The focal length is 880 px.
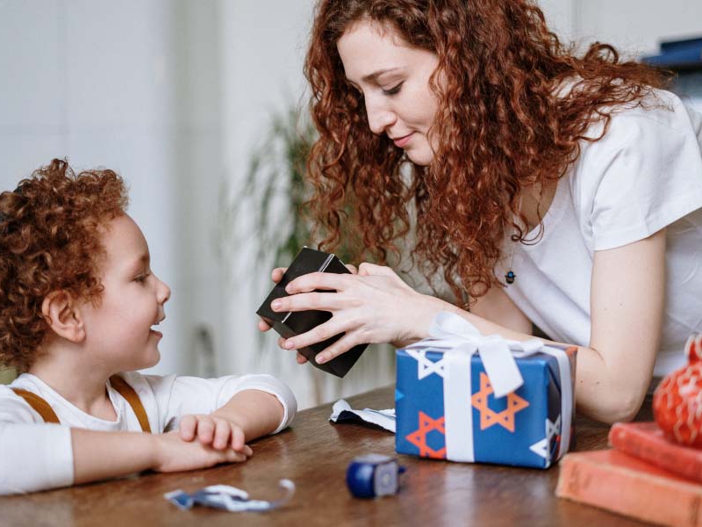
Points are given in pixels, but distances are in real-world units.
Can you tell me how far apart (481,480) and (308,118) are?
2.36m

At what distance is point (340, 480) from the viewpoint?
1065mm

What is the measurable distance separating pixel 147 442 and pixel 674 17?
3.09m

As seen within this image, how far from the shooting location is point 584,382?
1303 millimetres

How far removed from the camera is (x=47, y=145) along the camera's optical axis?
3.03 m

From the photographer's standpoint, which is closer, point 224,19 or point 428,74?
point 428,74

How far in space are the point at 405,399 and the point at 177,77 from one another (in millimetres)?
2824

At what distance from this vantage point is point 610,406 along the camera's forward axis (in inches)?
51.8

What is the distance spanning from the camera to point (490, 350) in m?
1.08

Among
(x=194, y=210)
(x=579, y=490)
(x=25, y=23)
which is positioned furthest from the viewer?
(x=194, y=210)

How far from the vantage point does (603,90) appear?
4.91ft

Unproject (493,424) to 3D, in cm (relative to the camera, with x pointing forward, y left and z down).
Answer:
(110, -18, 20)

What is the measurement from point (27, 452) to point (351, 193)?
1234 mm

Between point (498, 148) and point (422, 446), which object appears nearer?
point (422, 446)

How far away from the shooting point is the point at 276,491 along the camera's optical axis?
3.38ft

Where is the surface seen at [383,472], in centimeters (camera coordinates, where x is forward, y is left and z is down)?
(98, -4, 23)

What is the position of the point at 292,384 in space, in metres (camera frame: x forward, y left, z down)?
(3.88, 0.26, 0.53)

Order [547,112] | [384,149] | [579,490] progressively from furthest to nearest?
[384,149] → [547,112] → [579,490]

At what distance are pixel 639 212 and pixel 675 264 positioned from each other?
27 centimetres

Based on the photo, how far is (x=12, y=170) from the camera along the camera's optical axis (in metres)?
2.92

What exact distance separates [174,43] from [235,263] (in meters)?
0.98

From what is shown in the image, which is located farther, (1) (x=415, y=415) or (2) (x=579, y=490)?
(1) (x=415, y=415)

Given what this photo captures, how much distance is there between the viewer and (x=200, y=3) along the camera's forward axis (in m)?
3.84
